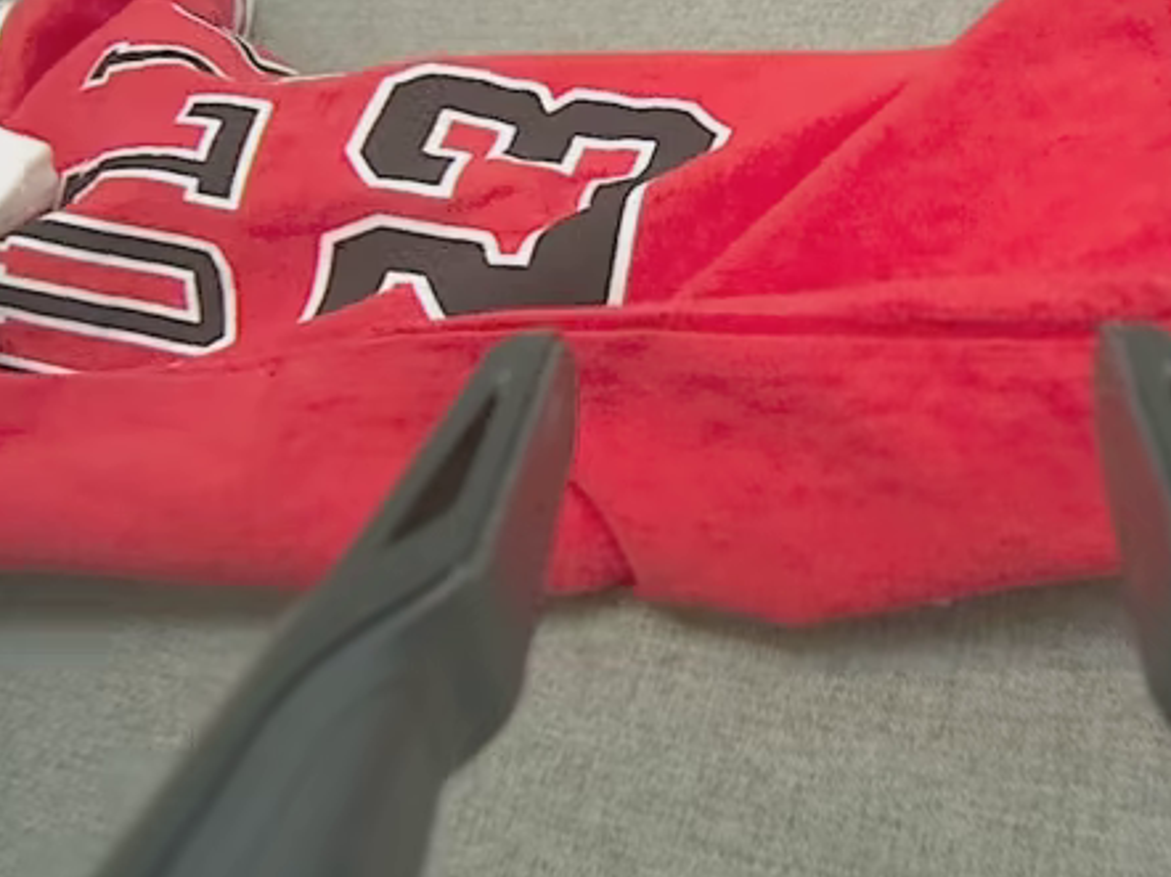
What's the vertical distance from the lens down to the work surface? It's 19.2 centimetres up.
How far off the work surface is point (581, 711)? It's 0.0 centimetres up.
